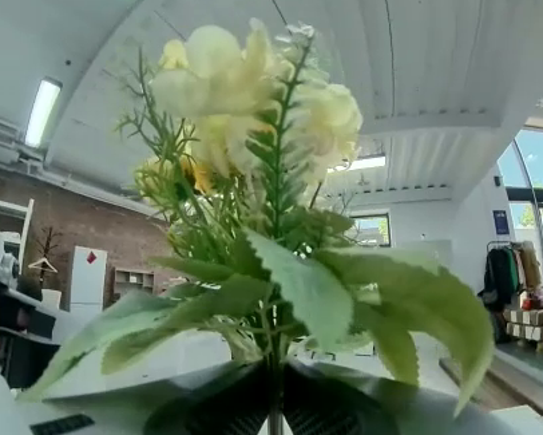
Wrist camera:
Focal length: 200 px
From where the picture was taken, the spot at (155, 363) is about 1.97 m away.
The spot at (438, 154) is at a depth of 2.36 m.
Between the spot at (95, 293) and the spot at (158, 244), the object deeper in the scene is the spot at (158, 244).
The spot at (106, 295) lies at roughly 2.90 m from the camera.
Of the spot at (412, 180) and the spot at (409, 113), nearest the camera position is the spot at (409, 113).
